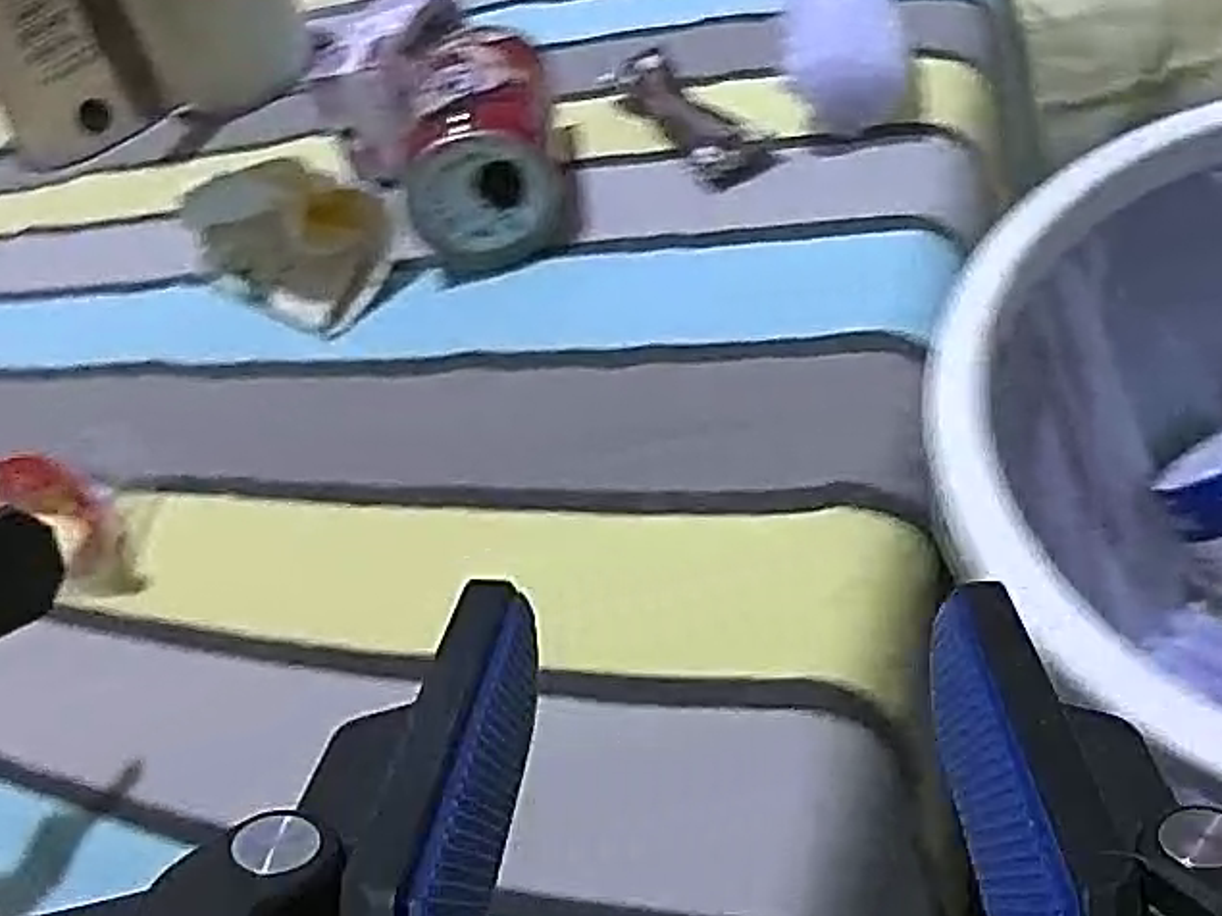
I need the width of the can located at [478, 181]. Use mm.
~47 mm
